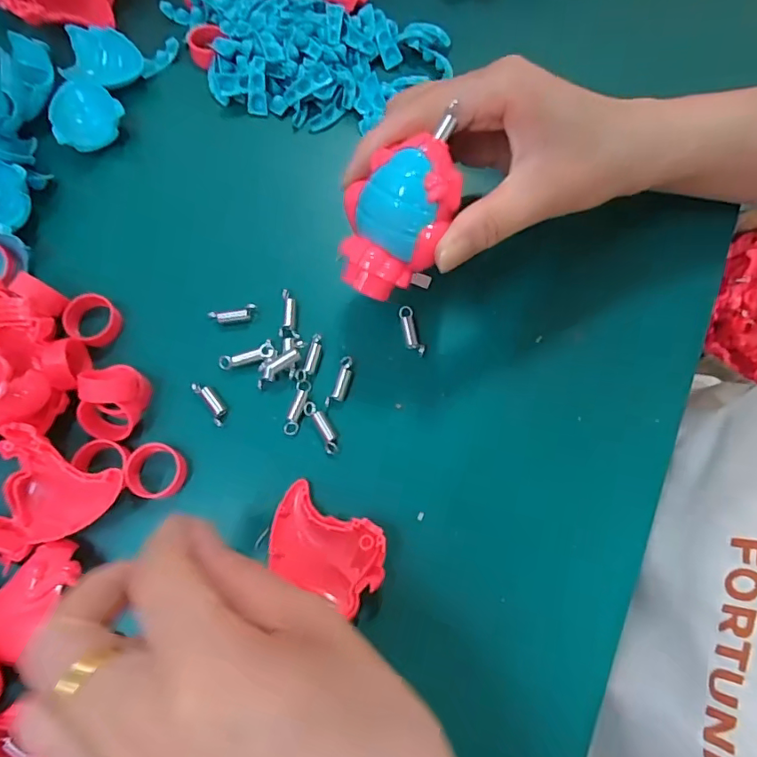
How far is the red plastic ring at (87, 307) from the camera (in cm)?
27.2
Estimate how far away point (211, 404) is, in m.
0.259
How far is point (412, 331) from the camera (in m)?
0.271
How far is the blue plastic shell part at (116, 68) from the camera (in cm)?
30.7
